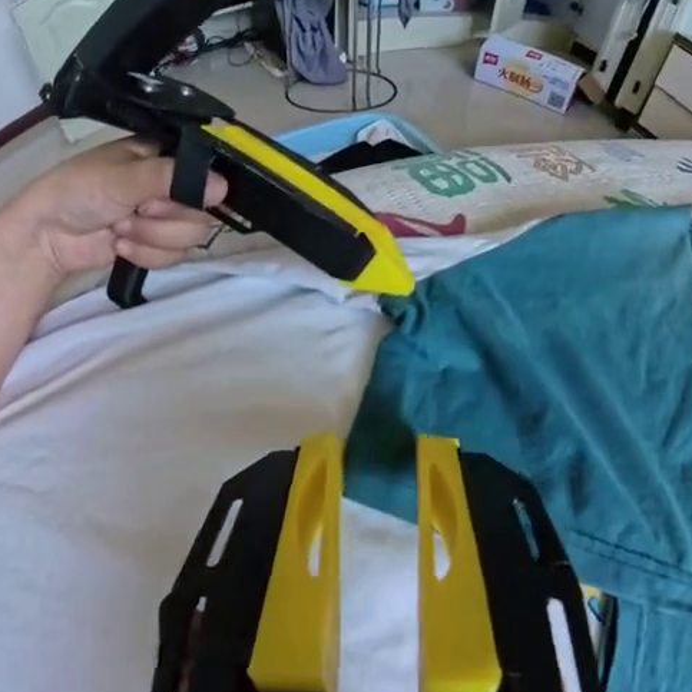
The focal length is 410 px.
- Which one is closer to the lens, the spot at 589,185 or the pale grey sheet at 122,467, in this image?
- the pale grey sheet at 122,467
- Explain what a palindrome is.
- A palindrome is a word or phrase that reads the same forwards and backwards, such as "level".
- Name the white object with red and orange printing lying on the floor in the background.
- A cardboard box
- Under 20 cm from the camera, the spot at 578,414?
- nope
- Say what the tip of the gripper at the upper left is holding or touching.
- The teal cloth
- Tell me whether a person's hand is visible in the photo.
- Yes, at the left.
